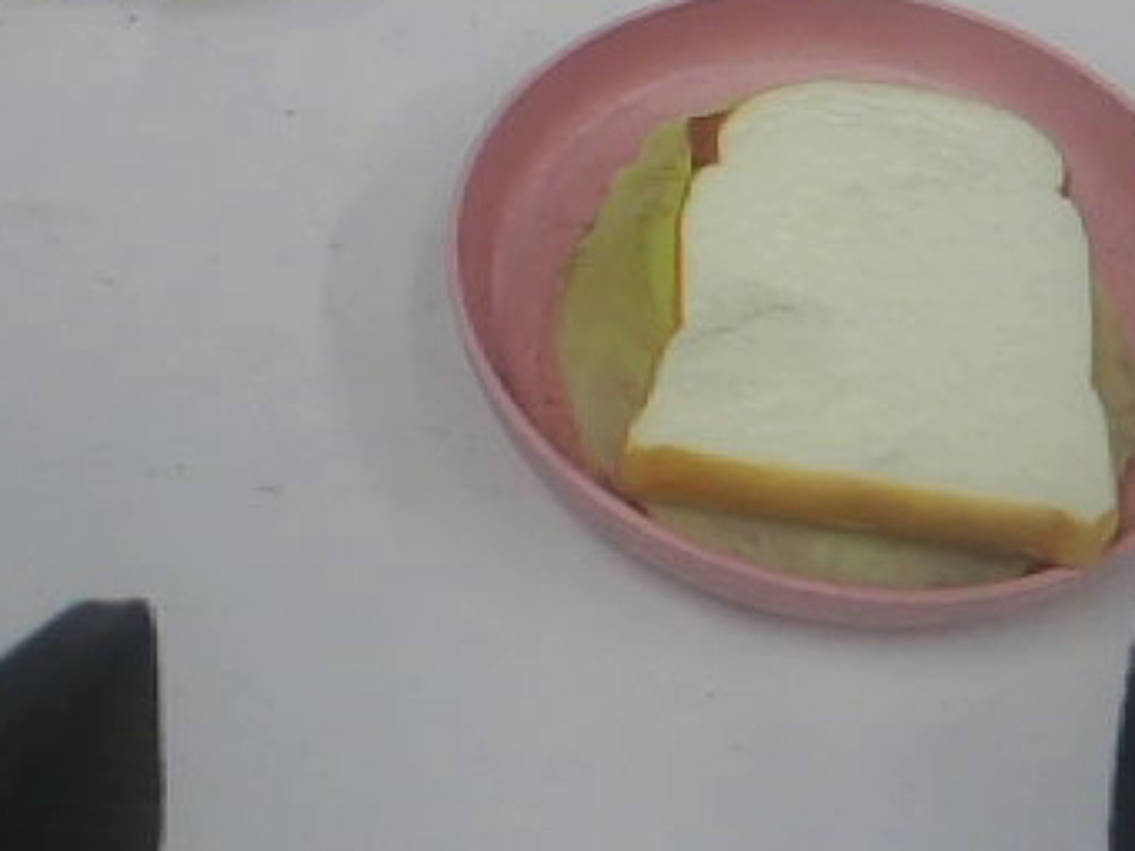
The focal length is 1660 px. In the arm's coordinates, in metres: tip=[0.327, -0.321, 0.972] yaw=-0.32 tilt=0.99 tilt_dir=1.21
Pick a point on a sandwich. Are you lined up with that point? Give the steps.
Sandwich: pixel (882, 318)
Where the gripper would land if lowered vertically: below the picture
Error right in the picture ~ 0.074 m
Error up in the picture ~ 0.176 m
Picture right, in the arm's axes = (cos(yaw), sin(yaw)) = (cos(-0.32), sin(-0.32)) = (0.949, -0.315)
Picture up, in the arm's axes = (-sin(yaw), cos(yaw)) = (0.315, 0.949)
Move = error right * picture right + error up * picture up = 0.074 * (0.949, -0.315) + 0.176 * (0.315, 0.949) = (0.126, 0.144) m
New position = tip + move = (0.327, -0.321) + (0.126, 0.144) = (0.453, -0.177) m
Length of the move = sqrt(0.126**2 + 0.144**2) = 0.191 m
Lined up (within 0.02 m)? 0.191 >= 0.02, so no
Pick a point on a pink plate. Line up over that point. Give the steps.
Pink plate: pixel (532, 185)
Where the gripper would land if lowered vertically: below the picture
Error right in the picture ~ -0.010 m
Error up in the picture ~ 0.250 m
Picture right, in the arm's axes = (cos(yaw), sin(yaw)) = (cos(-0.32), sin(-0.32)) = (0.949, -0.315)
Picture up, in the arm's axes = (-sin(yaw), cos(yaw)) = (0.315, 0.949)
Move = error right * picture right + error up * picture up = -0.010 * (0.949, -0.315) + 0.250 * (0.315, 0.949) = (0.069, 0.240) m
New position = tip + move = (0.327, -0.321) + (0.069, 0.240) = (0.396, -0.081) m
Length of the move = sqrt(0.069**2 + 0.240**2) = 0.250 m
Lined up to begin with (within 0.02 m)? 0.250 >= 0.02, so no
